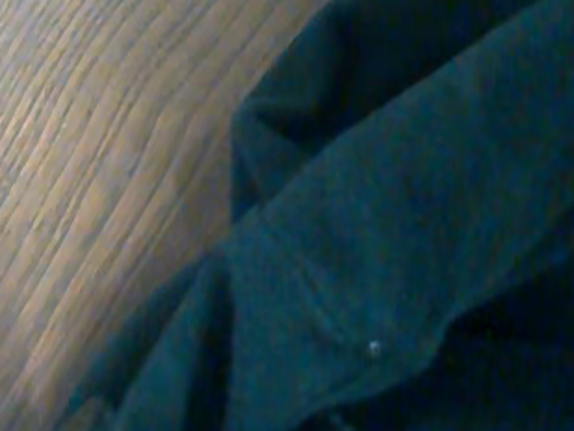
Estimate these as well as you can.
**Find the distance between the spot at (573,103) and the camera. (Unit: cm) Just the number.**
11.8

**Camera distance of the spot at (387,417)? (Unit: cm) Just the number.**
12.4

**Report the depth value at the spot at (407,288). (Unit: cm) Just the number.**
11.6

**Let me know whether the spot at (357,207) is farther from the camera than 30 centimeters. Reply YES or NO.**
NO

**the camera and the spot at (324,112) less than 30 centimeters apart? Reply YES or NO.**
YES

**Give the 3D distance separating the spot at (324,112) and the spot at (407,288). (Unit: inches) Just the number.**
1.7

